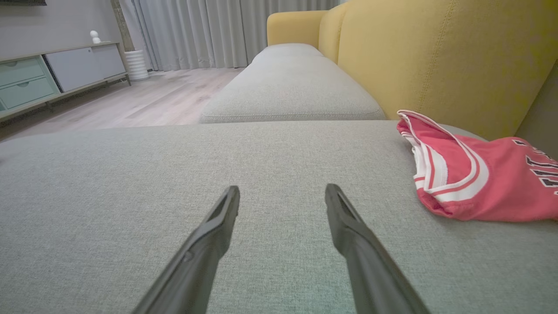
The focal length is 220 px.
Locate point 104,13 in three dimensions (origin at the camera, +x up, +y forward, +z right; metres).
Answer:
(1.979, 2.498, -2.145)

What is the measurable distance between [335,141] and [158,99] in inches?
87.09

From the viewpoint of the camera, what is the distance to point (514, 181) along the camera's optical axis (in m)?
0.21

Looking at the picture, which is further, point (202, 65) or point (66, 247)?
point (202, 65)

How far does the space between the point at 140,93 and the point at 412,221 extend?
2792mm

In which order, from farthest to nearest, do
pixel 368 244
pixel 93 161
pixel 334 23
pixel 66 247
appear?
pixel 334 23 > pixel 93 161 > pixel 66 247 > pixel 368 244

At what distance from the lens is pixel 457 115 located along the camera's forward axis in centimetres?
51.5

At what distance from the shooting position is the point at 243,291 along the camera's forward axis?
15.9 cm

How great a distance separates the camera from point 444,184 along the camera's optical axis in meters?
0.21

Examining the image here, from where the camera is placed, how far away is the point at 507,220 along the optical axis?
0.20m

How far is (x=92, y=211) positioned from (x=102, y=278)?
0.09 m

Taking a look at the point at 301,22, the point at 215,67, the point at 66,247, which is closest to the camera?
the point at 66,247

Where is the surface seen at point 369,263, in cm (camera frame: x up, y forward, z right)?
(-2.8, 6.7, 2.9)

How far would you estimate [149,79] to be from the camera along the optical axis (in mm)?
2947

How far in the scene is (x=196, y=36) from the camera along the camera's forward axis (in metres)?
3.26

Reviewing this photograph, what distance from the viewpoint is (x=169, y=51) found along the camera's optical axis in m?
3.39

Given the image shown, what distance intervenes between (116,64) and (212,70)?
4.128ft

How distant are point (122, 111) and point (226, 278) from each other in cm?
215.8

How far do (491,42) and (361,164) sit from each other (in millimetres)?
455

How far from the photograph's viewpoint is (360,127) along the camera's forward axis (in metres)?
0.40

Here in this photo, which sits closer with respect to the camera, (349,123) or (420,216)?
(420,216)

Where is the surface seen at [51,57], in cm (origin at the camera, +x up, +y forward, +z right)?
(98.7, 169.6, -192.3)

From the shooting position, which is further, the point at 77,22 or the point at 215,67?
the point at 215,67
